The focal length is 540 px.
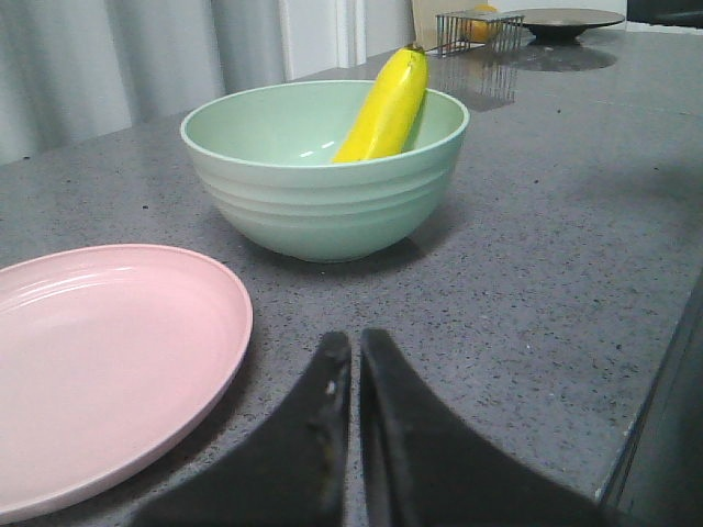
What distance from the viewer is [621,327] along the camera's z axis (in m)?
0.320

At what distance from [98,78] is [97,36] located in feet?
0.160

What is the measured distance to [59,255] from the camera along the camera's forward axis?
1.180ft

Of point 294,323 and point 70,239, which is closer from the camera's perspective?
point 294,323

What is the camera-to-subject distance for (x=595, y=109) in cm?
69.6

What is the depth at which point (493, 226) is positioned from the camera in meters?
0.435

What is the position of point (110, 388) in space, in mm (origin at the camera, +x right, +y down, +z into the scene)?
(-125, 76, 283)

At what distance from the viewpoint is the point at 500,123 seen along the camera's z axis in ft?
2.161

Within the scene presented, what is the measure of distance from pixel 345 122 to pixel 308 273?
15.9 centimetres

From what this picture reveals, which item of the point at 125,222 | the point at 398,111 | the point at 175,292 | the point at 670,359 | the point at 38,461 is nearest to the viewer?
the point at 38,461

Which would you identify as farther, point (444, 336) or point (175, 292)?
point (175, 292)

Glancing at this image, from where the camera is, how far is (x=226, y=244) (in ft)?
1.364

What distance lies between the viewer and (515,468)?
0.066m

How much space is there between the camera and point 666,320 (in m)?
0.325

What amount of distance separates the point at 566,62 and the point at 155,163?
0.717 m

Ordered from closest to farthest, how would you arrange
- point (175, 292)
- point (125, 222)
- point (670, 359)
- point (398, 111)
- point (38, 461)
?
point (38, 461) < point (670, 359) < point (175, 292) < point (398, 111) < point (125, 222)

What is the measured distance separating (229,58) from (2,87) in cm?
31.1

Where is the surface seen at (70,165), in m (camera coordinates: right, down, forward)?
(-0.294, -0.080, 0.571)

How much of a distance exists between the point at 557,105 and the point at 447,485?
2.400 feet

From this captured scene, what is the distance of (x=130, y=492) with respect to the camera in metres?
0.232

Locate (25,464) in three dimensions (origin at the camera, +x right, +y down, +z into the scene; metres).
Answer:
(-0.145, 0.099, 0.242)

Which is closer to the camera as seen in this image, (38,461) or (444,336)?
(38,461)

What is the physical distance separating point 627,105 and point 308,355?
0.603 m
